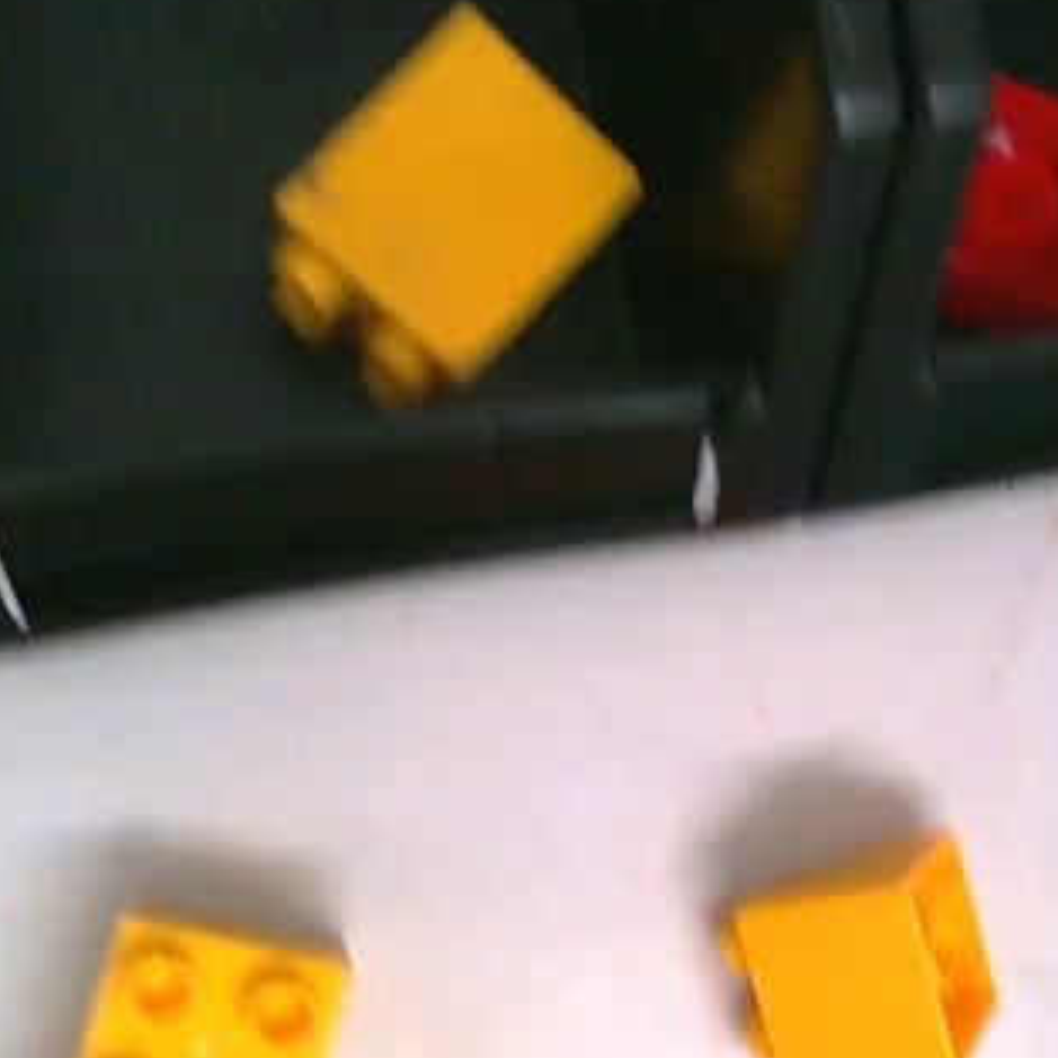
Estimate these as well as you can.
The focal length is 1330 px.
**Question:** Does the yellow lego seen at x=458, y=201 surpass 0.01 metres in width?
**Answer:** yep

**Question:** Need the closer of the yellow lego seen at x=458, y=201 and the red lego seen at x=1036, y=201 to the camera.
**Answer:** yellow lego

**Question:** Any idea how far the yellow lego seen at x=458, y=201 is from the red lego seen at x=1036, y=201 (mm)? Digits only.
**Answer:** 94

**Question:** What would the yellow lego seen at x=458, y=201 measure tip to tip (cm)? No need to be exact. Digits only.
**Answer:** 5

